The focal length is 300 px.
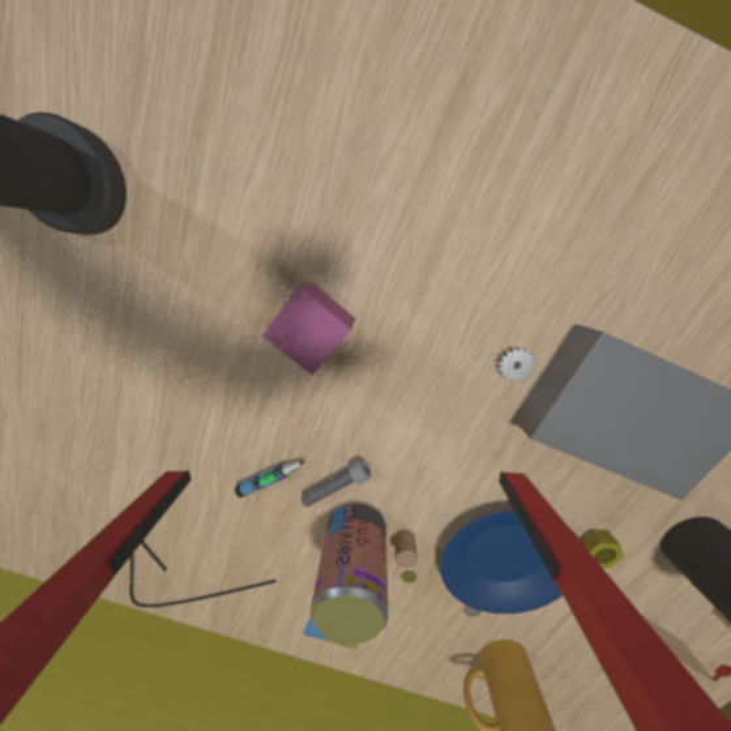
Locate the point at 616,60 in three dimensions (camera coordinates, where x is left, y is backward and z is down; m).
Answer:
(-0.191, -0.231, -0.232)

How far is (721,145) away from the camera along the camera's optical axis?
244 millimetres

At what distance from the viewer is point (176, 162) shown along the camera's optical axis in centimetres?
26.5

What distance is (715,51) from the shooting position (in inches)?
8.91

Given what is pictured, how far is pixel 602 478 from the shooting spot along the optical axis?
0.348 meters

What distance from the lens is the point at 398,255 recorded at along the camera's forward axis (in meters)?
0.282

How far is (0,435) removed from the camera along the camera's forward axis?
366 mm

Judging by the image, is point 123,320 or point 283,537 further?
point 283,537

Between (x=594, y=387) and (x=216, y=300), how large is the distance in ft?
1.202

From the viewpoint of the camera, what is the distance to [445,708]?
644 mm

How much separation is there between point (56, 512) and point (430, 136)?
619 millimetres

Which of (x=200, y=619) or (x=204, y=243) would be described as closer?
(x=204, y=243)

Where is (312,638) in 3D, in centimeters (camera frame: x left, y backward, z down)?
(8.0, -46.0, 41.5)

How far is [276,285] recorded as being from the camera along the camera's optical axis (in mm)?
295

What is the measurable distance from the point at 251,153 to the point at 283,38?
83 mm

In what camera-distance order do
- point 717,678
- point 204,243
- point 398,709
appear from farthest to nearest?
point 398,709
point 717,678
point 204,243

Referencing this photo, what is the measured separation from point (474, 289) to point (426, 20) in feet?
0.672
